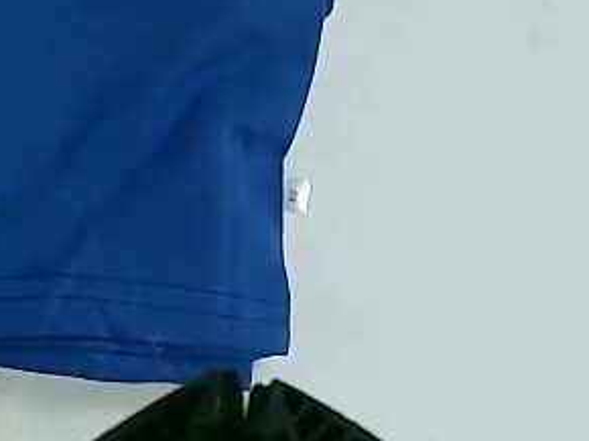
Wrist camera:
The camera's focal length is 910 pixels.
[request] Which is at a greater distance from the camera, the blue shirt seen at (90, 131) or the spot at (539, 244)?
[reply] The farther one is the spot at (539, 244).
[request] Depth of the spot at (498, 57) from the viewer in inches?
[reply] It's 16.3 inches away.
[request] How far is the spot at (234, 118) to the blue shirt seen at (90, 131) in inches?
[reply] Close to 1.9 inches.
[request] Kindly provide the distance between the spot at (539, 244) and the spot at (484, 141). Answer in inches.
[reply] 2.1 inches
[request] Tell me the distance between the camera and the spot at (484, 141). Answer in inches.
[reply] 15.9 inches, roughly.
